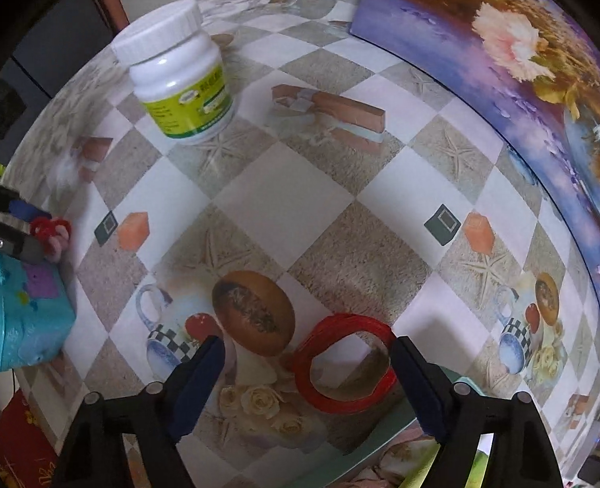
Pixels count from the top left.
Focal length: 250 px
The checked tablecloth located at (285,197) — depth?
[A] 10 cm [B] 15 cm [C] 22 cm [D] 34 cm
B
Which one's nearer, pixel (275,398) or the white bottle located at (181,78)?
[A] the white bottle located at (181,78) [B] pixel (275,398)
A
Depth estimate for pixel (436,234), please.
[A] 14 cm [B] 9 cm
A
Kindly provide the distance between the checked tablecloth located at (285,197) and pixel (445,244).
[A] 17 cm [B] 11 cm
B
